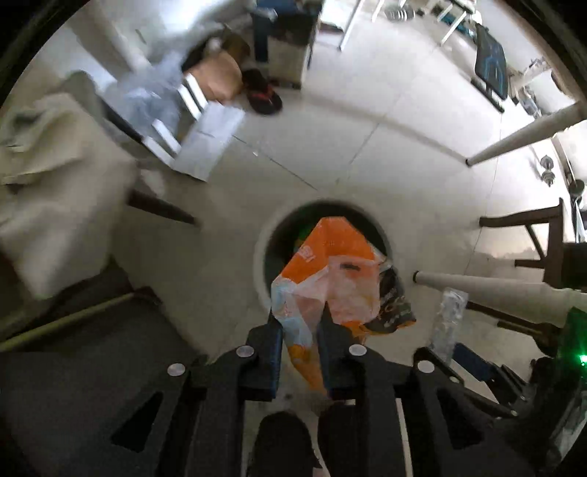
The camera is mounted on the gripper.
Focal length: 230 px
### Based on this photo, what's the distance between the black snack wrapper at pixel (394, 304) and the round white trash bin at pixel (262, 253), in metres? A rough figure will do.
0.24

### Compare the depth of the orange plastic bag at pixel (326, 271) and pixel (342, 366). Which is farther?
orange plastic bag at pixel (326, 271)

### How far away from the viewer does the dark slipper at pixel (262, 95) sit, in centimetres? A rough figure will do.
59

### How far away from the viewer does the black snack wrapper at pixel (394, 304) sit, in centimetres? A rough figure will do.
16

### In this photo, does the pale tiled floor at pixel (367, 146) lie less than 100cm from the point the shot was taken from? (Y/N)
Y.

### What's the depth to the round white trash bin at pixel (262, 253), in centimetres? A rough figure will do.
36

